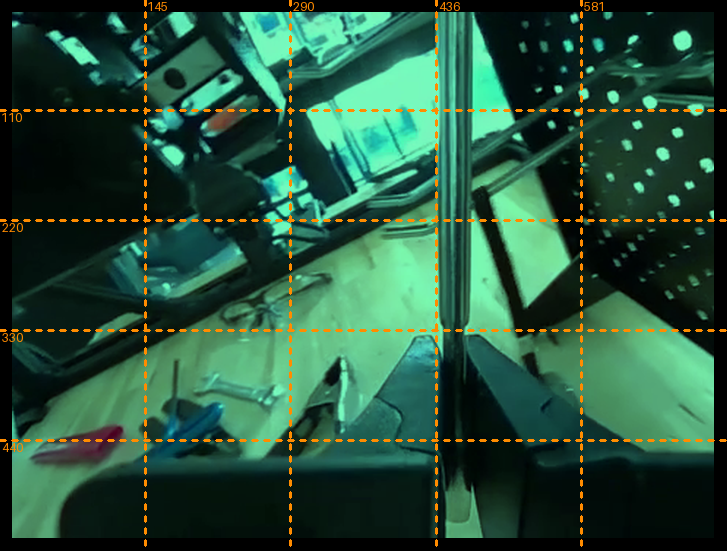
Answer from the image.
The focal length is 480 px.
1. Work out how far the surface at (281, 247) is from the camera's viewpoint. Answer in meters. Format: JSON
{"value_m": 0.679}
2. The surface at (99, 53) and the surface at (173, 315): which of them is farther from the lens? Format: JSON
{"value": "surface at (173, 315)"}
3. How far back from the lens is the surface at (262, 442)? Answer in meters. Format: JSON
{"value_m": 0.392}
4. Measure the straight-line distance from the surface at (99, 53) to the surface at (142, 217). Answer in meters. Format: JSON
{"value_m": 0.048}
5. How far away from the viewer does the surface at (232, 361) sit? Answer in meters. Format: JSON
{"value_m": 0.531}
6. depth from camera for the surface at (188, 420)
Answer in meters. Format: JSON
{"value_m": 0.440}
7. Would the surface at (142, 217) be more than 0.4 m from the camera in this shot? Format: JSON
{"value": false}
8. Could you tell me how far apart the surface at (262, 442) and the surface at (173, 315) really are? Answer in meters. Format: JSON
{"value_m": 0.345}
